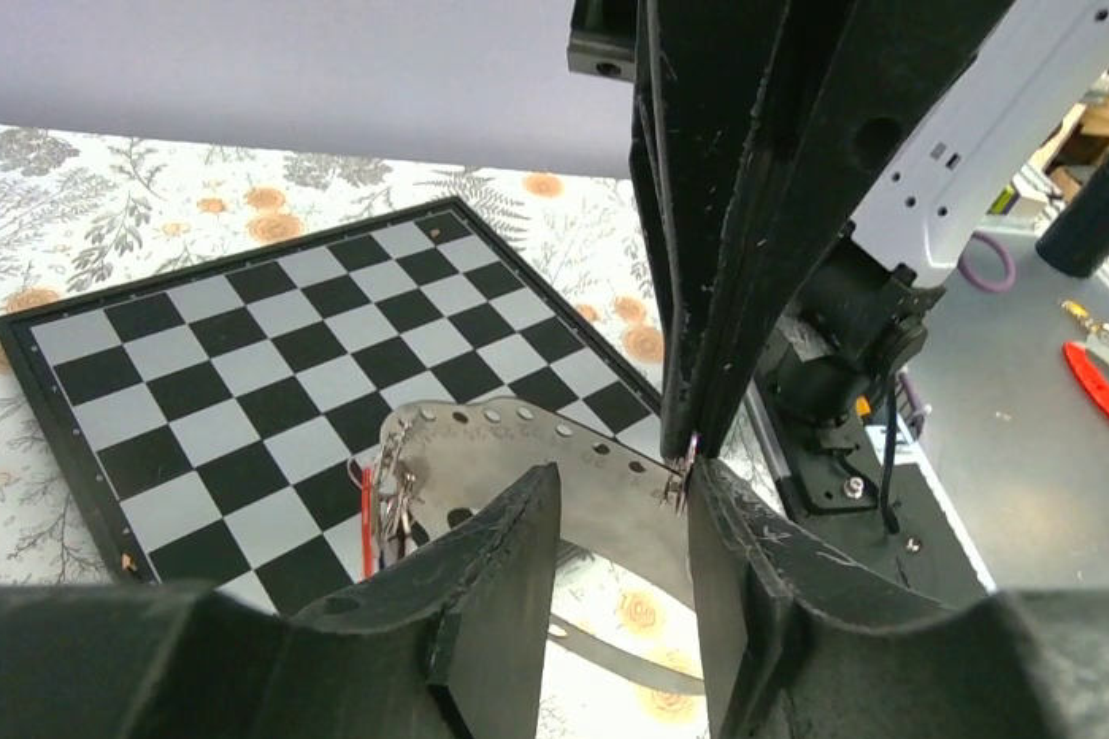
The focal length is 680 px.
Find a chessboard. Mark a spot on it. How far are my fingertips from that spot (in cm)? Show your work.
Where the fingertips would meet: at (621, 473), depth ≈ 14.9 cm
Chessboard: at (214, 376), depth ≈ 40.4 cm
Ahead = object depth − fingertip depth = 40.4 − 14.9 = 25.5 cm
Right of the fingertips ≈ -24.6 cm
Down from the fingertips ≈ -2.5 cm
Straight-line distance = √(ahead² + right² + down²) = √(25.5² + (-24.6)² + (-2.5)²) = 35.5 cm
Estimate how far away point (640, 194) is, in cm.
16.3
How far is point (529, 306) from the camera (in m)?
0.506
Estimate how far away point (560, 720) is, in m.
0.342
